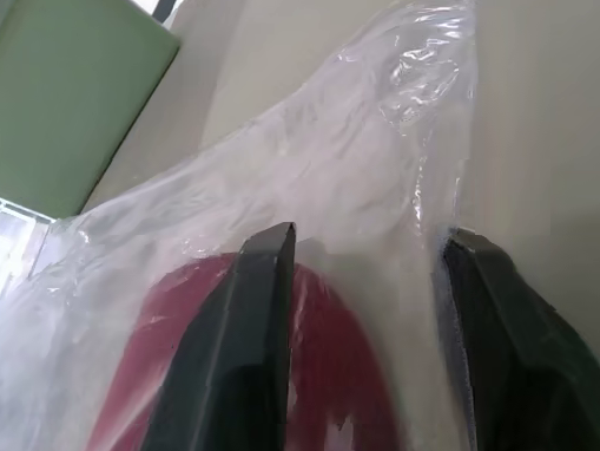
Operator: Need the closer of point column 571, row 293 and point column 402, row 312 to the camera.
Robot: point column 571, row 293
Operator: Is point column 456, row 259 in excess of 200 mm from the lens?
Robot: no
Operator: What's the 3D distance point column 499, row 233 to point column 456, row 259?
Robot: 10 mm
Operator: How far do you reckon point column 402, row 312 is from point column 571, row 293?
Robot: 35 mm
Operator: what is distance of point column 499, row 233 to the camera
Robot: 86 mm
Operator: Please compute the straight-line distance between point column 364, row 373 and point column 255, row 272.
Robot: 34 mm
Operator: Can you tell how far point column 452, row 318 is from the camera?
Robot: 91 mm
Operator: Give the depth of point column 364, row 373 relative to the camera.
Robot: 95 mm
